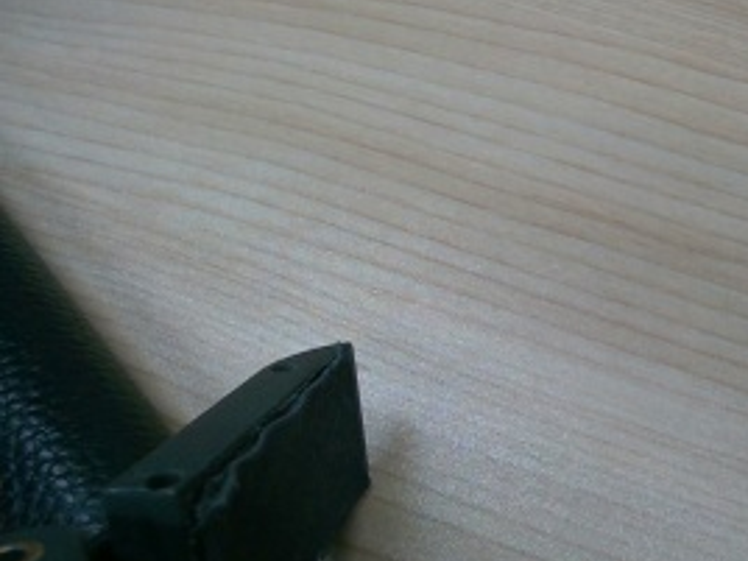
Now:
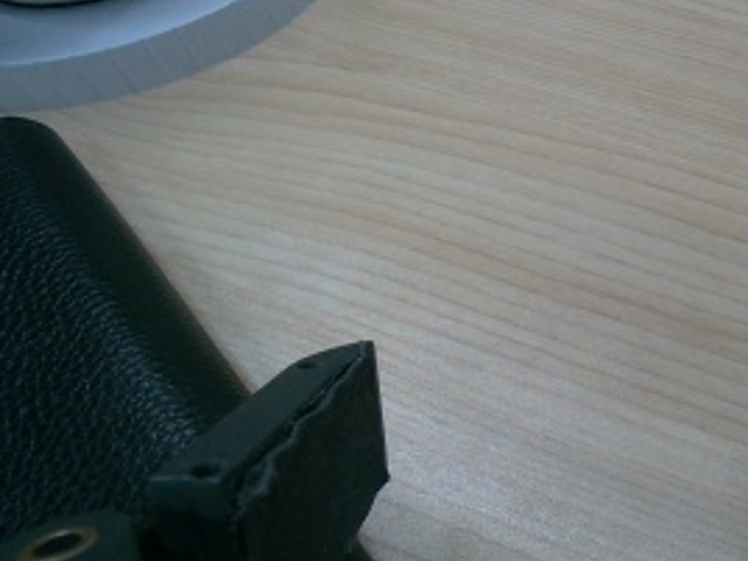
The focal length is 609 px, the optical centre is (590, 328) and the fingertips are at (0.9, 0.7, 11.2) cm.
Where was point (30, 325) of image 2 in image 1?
out of view
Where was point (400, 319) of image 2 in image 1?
[314, 243]
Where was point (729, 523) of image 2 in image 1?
[718, 485]
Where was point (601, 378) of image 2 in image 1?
[560, 310]
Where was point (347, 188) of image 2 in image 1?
[250, 85]
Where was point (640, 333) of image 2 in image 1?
[608, 254]
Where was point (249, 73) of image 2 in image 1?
out of view
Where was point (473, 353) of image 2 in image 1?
[402, 282]
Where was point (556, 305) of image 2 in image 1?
[506, 222]
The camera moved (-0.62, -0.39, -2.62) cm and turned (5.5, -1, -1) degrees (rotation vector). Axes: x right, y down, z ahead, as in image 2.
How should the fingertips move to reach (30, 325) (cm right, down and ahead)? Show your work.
In image 1: out of view, so can't triangulate
Depth ≈ 12.1 cm
Right of the camera ≈ -11.3 cm
Down from the camera ≈ -0.1 cm
From the fingertips = (right, down, depth) − fingertips = (-11.3, -0.1, 12.1) − (0.9, 0.7, 11.2) = (-12.2, -0.8, 0.9) cm
Between the fingers? no
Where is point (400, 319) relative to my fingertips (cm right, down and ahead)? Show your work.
In image 1: (314, 243)
Lens distortion: small
Without the rotation = (314, 243) rotated by (-5.5, 1, 1) degrees = (330, 298)
Parallax in x = 330 − 400 = -70 px
Pixels from centre = 330 − 590 = -260 px
Depth = (focal length × move right − pixels from centre × move ahead) ÷ parallax = (609 × (-0.62) − (-260) × (-2.62)) ÷ (-70) = (-377.58 − 681.2) ÷ (-70) = -1058.78 ÷ (-70) = 15.1 cm
Right of the camera = (x − centre x) × depth ÷ focal length = (400 − 590) × 15.1 ÷ 609 = -4.7 cm
Down from the camera = (y − centre y) × depth ÷ focal length = (319 − 328) × 15.1 ÷ 609 = -0.2 cm
From the fingertips = (right, down, depth) − fingertips = (-4.7, -0.2, 15.1) − (0.9, 0.7, 11.2) = (-5.6, -0.9, 3.9) cm
Between the fingers? no
